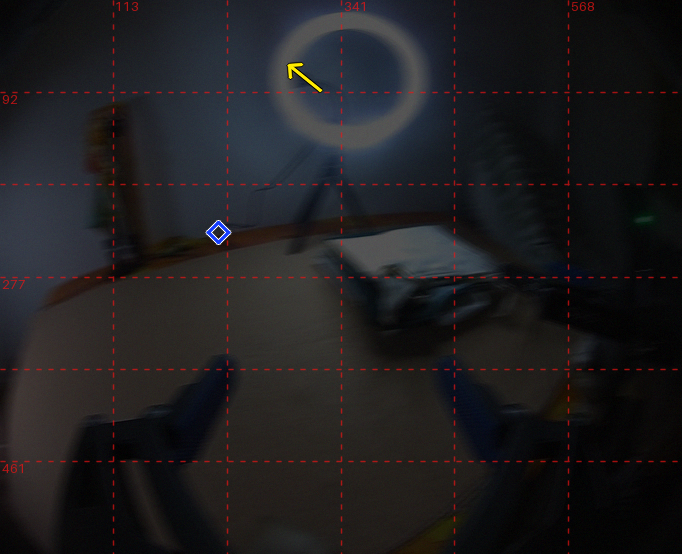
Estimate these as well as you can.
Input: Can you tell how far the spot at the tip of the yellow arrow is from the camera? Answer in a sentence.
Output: Relative to the camera, the spot at the tip of the yellow arrow sits at a depth of 31.2 cm.
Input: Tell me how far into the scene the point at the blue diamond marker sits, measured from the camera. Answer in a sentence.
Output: From the viewpoint of this photo, the point at the blue diamond marker is 54.6 cm away.
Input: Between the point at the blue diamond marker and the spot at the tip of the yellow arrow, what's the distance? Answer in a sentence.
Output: The distance separating the point at the blue diamond marker and the spot at the tip of the yellow arrow is roughly 38.5 cm.
